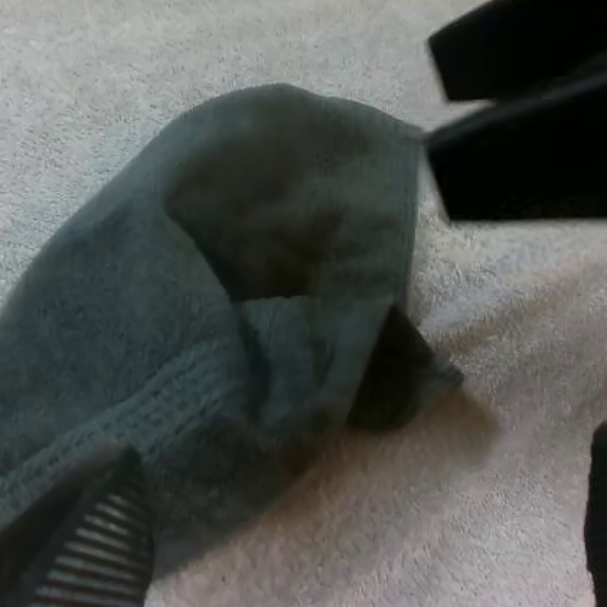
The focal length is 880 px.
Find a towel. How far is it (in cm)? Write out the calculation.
Position in the image: (258, 319)
Edges: (102, 190), (289, 485)
Span in pixels = √((289 - 102)² + (485 - 190)²) = 349 px
Real span ≈ 16.7 cm
Depth = focal length · real span / span in pixels = 880 · 16.7 / 349 = 42.1 cm
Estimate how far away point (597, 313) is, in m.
0.50
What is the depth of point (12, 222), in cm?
41.2
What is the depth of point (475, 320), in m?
0.47
